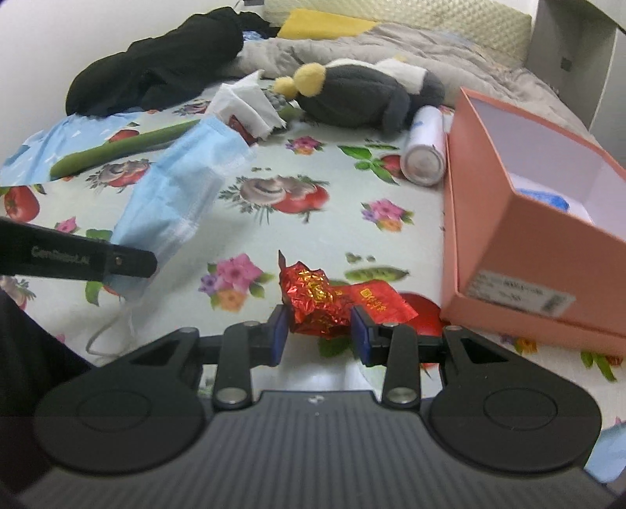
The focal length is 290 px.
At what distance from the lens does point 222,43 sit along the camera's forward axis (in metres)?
0.59

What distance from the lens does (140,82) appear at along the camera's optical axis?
20.15 inches

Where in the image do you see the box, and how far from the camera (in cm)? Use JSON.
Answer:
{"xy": [539, 243], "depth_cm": 14.0}

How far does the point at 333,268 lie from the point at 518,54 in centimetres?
210.1

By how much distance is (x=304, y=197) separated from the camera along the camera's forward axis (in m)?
0.32

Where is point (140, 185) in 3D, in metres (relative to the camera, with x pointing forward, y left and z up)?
(0.192, 0.138, 0.043)

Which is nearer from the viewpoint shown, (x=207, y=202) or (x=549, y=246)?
(x=549, y=246)

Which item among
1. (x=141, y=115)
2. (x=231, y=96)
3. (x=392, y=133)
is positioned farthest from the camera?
(x=141, y=115)

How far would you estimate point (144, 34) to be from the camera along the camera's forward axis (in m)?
1.15

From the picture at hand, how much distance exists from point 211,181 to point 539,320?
0.922ft

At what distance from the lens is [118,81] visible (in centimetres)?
51.0

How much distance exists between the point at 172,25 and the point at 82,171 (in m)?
1.69

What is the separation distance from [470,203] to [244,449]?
9.23 inches

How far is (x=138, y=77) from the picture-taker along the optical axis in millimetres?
507

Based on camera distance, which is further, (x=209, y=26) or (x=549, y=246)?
(x=209, y=26)

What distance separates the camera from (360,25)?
1425 mm

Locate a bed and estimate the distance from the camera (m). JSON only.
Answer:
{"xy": [333, 219], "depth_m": 0.295}

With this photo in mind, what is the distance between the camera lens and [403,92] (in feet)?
1.42

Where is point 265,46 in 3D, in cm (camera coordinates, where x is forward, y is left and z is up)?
(71.5, 15.8, 58.1)
